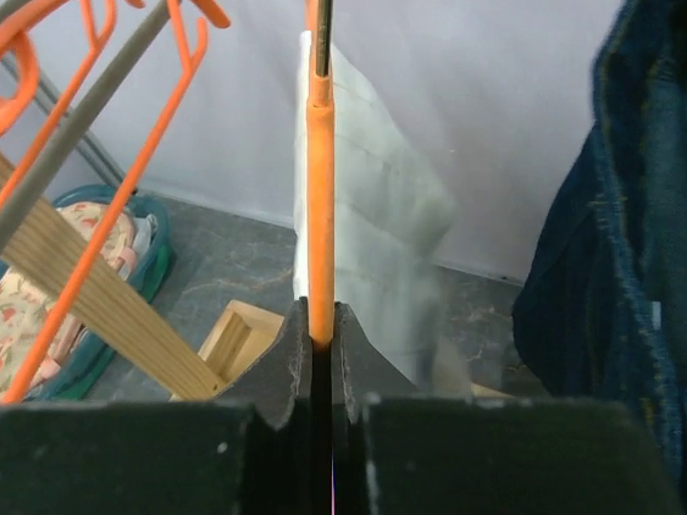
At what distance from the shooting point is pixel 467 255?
638 millimetres

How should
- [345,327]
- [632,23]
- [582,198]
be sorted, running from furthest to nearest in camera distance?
[582,198] > [632,23] > [345,327]

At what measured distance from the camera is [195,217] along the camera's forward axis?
78.9 cm

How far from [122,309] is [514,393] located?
0.42 m

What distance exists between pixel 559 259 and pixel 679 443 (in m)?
0.26

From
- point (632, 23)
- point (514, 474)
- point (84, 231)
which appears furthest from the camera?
point (84, 231)

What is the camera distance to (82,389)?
0.62 meters

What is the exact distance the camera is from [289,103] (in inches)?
21.30

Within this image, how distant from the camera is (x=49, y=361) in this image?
0.58 meters

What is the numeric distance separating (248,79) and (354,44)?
0.15m

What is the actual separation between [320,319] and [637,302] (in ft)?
0.33

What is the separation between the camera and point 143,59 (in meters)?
0.57

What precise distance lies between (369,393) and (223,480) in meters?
0.05

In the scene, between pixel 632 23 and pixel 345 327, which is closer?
pixel 345 327

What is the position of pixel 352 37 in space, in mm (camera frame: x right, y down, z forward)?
(8, -204, 436)

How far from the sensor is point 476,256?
634 millimetres

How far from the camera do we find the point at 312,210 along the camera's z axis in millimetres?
111

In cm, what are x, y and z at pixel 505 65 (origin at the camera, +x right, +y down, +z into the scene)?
(13.8, -16.4, 40.3)

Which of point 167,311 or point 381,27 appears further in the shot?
point 167,311

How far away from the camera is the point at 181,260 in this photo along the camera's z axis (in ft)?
2.44

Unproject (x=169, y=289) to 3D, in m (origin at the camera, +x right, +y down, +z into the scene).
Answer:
(-0.264, 0.049, 0.716)

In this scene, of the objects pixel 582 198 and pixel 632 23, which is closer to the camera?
pixel 632 23
